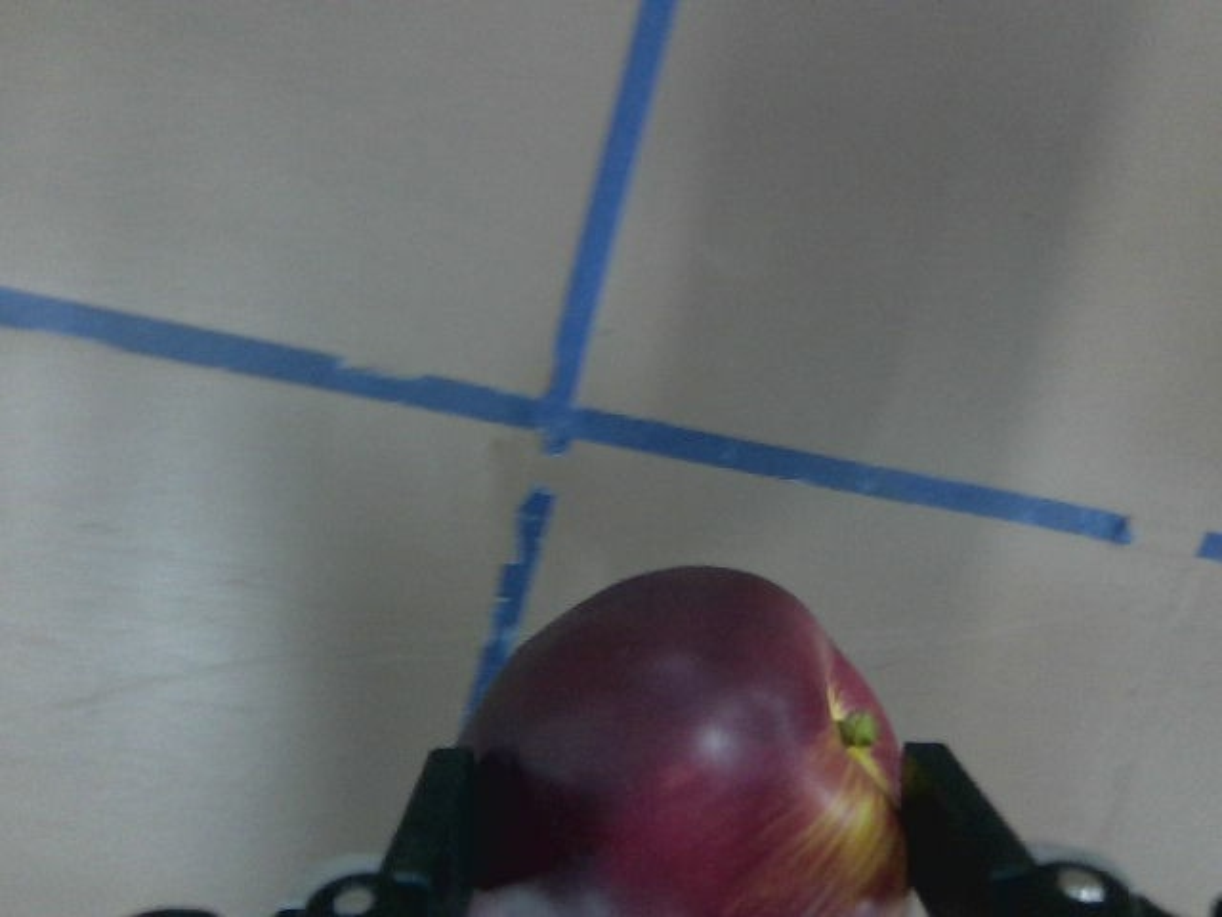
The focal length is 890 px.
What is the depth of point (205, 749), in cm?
26.9
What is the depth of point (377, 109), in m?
0.23
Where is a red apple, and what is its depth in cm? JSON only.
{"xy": [690, 759], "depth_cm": 13.6}
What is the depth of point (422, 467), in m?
0.26
